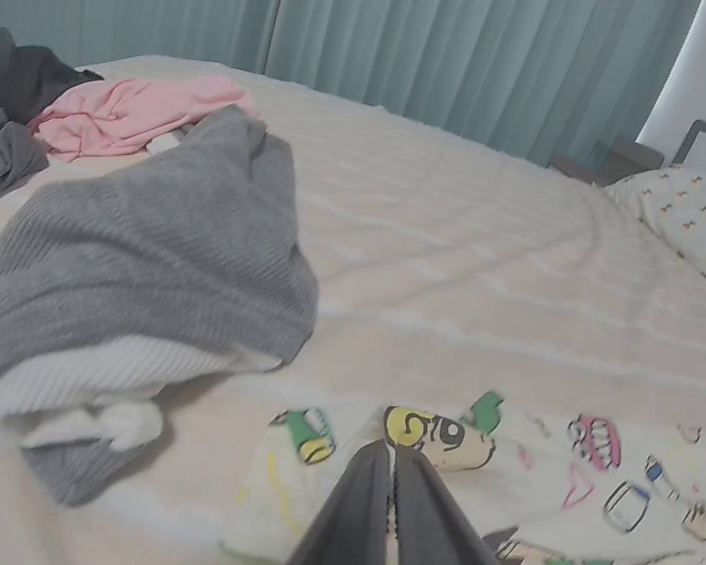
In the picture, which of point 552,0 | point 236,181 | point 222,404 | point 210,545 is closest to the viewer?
point 210,545

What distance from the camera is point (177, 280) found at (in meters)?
0.139

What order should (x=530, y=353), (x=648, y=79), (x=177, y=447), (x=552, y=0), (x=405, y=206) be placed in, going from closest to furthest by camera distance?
(x=177, y=447), (x=530, y=353), (x=405, y=206), (x=552, y=0), (x=648, y=79)

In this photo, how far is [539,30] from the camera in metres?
1.068

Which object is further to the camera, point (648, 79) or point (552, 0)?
point (648, 79)

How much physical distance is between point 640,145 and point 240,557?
72.87 inches

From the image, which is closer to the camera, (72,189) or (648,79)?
(72,189)

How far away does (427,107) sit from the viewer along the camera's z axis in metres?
1.293

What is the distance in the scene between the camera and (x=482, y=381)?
216 millimetres

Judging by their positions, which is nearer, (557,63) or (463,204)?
(463,204)

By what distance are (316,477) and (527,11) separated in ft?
5.197

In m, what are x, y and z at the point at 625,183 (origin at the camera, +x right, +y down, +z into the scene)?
(0.926, -0.334, 0.957)

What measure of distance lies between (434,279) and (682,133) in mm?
1588

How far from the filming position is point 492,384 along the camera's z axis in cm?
21.5

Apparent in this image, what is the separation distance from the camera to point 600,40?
1.061 m

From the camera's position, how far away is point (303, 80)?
1242 mm

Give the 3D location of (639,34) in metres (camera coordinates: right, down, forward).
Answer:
(1.231, -1.089, 1.003)

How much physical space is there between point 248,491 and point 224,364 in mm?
60

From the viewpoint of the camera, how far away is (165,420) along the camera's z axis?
14.6 cm

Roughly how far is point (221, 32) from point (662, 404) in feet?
5.238

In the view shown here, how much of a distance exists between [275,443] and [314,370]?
0.163 ft

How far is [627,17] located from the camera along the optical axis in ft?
3.195

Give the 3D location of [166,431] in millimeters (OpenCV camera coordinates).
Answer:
(-85, 67, 143)
